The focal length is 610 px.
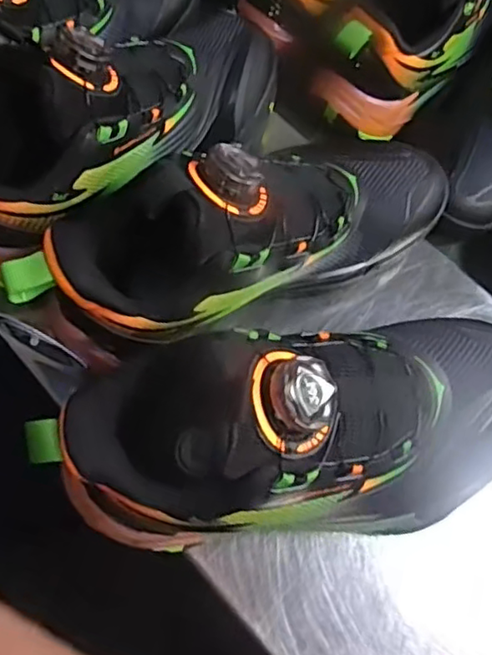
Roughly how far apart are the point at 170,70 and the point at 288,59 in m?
0.144

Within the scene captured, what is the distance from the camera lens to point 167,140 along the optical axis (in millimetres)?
332

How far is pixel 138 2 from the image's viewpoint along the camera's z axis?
36.8 centimetres

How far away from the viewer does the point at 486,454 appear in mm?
324

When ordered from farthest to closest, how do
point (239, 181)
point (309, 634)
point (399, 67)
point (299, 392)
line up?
point (399, 67), point (309, 634), point (239, 181), point (299, 392)

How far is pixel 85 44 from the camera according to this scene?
0.272 metres

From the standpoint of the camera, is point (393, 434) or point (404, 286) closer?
point (393, 434)

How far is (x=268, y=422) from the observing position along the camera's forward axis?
9.46 inches

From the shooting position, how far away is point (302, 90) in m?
0.446

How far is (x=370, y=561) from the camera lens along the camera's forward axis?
0.339 meters

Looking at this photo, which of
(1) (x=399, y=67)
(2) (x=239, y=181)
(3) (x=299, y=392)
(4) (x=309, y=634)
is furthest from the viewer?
(1) (x=399, y=67)

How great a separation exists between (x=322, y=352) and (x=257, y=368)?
0.041m

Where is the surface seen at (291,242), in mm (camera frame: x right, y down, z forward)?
(22, -42, 294)

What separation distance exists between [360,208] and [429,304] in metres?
0.095

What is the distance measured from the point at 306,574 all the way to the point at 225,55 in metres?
0.295

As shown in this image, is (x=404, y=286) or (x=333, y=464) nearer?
(x=333, y=464)

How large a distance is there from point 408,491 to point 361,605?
0.067 metres

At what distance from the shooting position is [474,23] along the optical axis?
0.413 meters

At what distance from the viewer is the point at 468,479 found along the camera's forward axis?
1.067 ft

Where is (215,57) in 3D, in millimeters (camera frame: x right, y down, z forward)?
(-19, -165, 352)

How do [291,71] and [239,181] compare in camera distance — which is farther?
[291,71]

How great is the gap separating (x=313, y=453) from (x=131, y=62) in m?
0.221

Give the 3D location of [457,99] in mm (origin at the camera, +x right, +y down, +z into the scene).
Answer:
(155, -167, 427)
